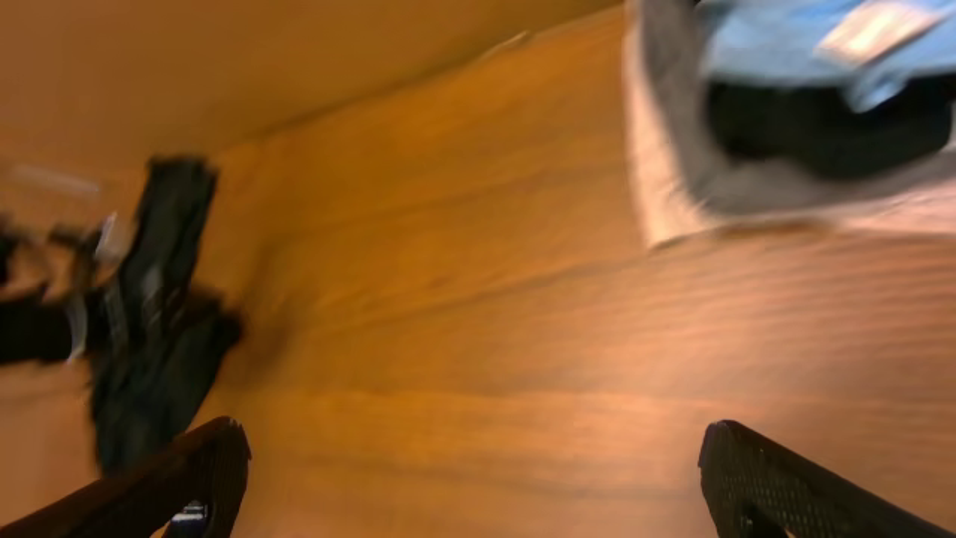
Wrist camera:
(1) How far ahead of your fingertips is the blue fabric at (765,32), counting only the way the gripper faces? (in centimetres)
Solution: Along the tool axis, the blue fabric at (765,32) sits beyond the tool tip by 24.1 cm.
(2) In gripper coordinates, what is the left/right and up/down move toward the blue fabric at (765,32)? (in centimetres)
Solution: The in-plane displacement from the gripper axis to the blue fabric at (765,32) amounts to 16.8 cm right and 8.0 cm up.
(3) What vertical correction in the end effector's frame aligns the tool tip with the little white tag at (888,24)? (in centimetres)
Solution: The TCP, moving up or down in the gripper's own frame to center on the little white tag at (888,24), needs to go 8.1 cm up.
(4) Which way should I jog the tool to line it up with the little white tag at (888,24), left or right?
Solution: To grasp the little white tag at (888,24), the jaws have to slide right.
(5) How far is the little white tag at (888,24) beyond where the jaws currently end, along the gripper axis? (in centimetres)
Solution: The forward offset of the little white tag at (888,24) from the gripper's fingertips along the tool axis is 19.1 cm.
